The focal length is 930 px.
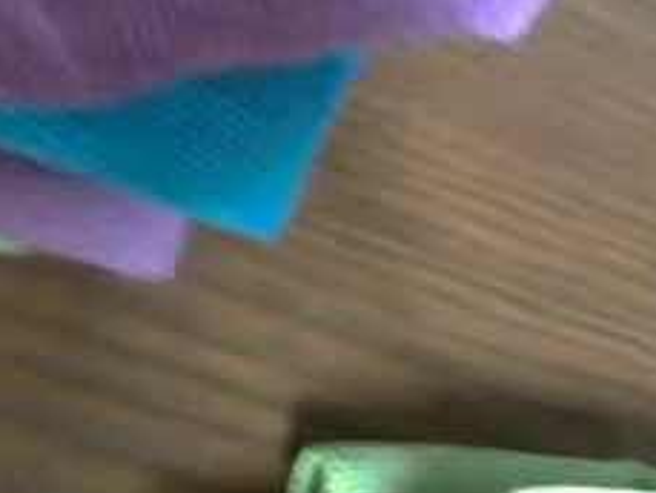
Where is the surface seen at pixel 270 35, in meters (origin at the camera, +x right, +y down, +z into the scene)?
(-0.008, -0.028, 0.126)

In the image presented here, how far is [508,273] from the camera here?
0.273 metres

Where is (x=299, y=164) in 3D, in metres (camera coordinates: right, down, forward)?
(-0.006, -0.015, 0.180)

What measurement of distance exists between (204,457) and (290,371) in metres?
0.031

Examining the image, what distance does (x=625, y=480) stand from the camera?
25.8 centimetres

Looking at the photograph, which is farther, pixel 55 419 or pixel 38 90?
pixel 55 419

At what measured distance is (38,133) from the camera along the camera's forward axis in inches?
5.32

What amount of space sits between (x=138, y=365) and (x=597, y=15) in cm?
17.7

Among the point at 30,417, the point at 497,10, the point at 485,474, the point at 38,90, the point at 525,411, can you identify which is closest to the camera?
the point at 38,90

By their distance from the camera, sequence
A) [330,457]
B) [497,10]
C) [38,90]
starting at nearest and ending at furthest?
[38,90] → [497,10] → [330,457]

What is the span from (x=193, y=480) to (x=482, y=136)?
12.5 cm

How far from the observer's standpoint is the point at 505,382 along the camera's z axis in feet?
0.888

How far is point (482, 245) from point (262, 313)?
7.2 centimetres

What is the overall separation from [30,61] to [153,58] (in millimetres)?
18

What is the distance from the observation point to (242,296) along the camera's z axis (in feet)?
0.739

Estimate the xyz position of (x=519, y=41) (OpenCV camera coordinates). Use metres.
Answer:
(0.052, -0.057, 0.279)

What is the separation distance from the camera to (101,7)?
104mm

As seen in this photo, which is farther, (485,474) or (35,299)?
(485,474)

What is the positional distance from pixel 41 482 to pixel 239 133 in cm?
9.2

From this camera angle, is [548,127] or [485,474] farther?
[548,127]

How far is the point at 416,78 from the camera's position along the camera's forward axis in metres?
0.258

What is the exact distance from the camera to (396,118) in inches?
9.98

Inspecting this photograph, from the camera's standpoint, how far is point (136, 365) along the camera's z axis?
0.209 metres
